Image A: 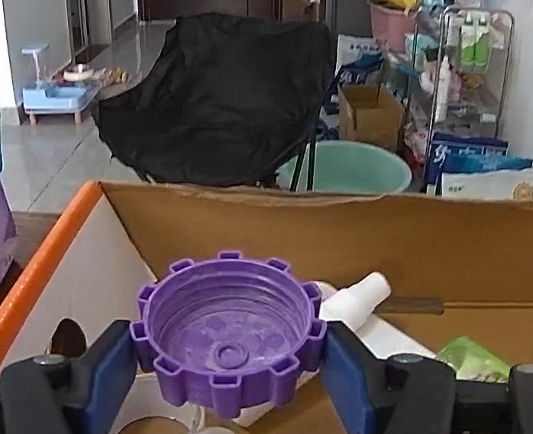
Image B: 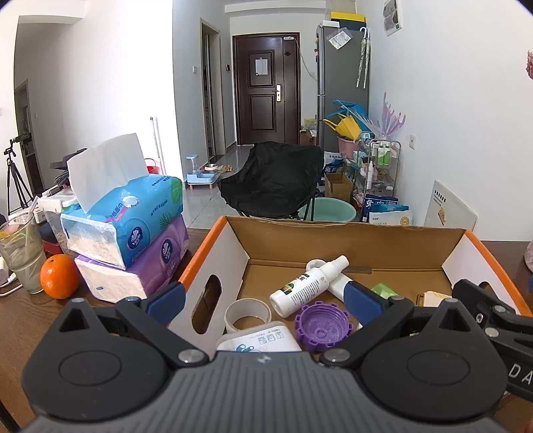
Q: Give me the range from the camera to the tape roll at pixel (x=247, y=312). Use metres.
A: 0.23 m
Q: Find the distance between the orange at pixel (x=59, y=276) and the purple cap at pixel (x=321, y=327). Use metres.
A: 0.31 m
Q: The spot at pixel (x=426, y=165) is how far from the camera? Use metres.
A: 1.19 m
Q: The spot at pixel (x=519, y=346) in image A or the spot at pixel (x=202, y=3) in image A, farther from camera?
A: the spot at pixel (x=202, y=3) in image A
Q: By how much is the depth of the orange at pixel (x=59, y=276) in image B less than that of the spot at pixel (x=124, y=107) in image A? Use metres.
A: 1.12 m
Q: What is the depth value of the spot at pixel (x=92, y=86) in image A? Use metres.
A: 2.52 m
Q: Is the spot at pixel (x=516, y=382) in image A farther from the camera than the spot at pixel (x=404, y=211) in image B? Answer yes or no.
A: no
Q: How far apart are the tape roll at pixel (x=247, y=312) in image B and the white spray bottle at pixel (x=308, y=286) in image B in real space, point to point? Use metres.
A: 0.06 m
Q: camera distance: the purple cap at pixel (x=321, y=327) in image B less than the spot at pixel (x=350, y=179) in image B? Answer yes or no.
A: yes
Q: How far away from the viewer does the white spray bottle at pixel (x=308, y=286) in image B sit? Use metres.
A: 0.23 m
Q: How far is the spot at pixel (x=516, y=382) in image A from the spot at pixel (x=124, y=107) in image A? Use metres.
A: 1.35 m
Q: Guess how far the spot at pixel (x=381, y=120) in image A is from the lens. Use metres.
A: 1.93 m
